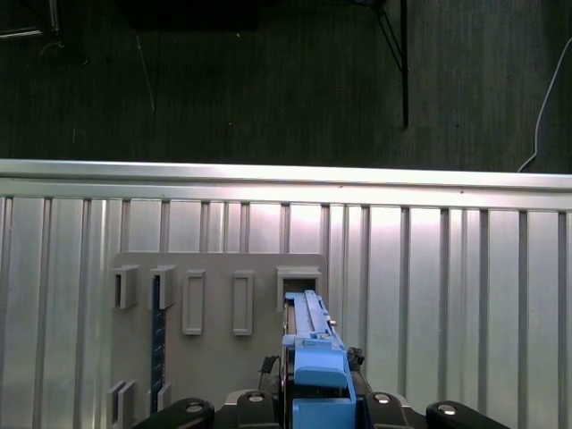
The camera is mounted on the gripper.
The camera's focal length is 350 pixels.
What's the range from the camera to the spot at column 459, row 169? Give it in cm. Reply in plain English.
Approximately 109.7 cm.
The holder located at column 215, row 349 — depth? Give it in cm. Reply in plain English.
32.6 cm from the camera.
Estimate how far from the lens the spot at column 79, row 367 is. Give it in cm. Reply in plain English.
That's 34.2 cm.
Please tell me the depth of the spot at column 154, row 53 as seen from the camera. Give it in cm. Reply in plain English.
112.9 cm from the camera.
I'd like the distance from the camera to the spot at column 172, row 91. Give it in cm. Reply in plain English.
The spot at column 172, row 91 sits about 112.3 cm away.
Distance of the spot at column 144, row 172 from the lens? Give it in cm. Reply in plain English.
Approximately 34.4 cm.
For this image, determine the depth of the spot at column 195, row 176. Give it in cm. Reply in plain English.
The depth is 34.4 cm.
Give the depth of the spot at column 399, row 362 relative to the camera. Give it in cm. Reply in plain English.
Looks like 34.4 cm.
